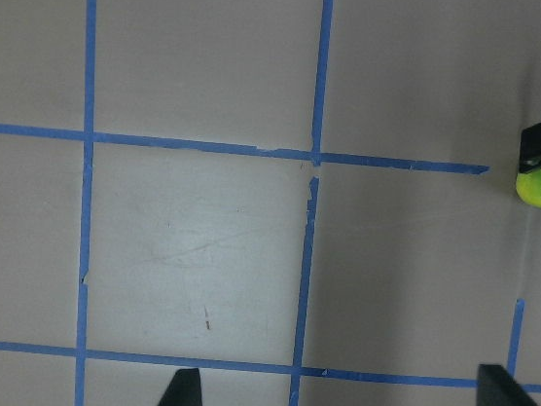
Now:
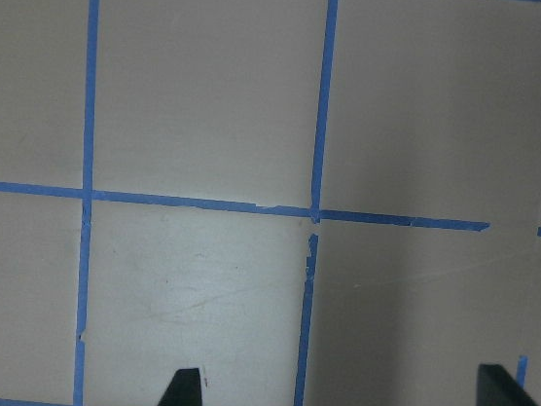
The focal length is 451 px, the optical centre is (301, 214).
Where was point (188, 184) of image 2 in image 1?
[189, 126]
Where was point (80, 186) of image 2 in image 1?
[81, 128]
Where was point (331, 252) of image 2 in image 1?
[331, 195]
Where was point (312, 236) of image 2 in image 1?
[313, 179]
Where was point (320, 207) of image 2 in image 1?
[321, 150]
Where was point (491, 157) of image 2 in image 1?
[492, 100]
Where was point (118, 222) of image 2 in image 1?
[119, 165]
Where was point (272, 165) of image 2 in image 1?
[273, 107]
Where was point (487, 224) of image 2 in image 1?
[487, 167]
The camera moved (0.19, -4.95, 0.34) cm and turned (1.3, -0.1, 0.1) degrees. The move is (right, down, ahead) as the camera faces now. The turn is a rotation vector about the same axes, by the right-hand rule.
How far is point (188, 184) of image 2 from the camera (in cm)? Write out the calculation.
In image 1: (189, 126)
Lens distortion: small
Corrected for the turn = (189, 126) rotated by (-1.3, 0.1, -0.1) degrees = (190, 137)
Parallax in y = 137 - 184 = -47 px
Pixels from centre = 137 - 214 = -77 px
Depth = (focal length * move down - pixels from centre * move ahead) / parallax = (451 * (-4.95) - (-77) * 0.34) / (-47) = (-2232.45 - (-26.18)) / (-47) = -2206.27 / (-47) = 46.9 cm
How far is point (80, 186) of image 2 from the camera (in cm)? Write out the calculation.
In image 1: (81, 128)
Lens distortion: small
Corrected for the turn = (81, 128) rotated by (-1.3, 0.1, -0.1) degrees = (83, 139)
Parallax in y = 139 - 186 = -47 px
Pixels from centre = 139 - 214 = -75 px
Depth = (focal length * move down - pixels from centre * move ahead) / parallax = (451 * (-4.95) - (-75) * 0.34) / (-47) = (-2232.45 - (-25.5)) / (-47) = -2206.95 / (-47) = 47.0 cm
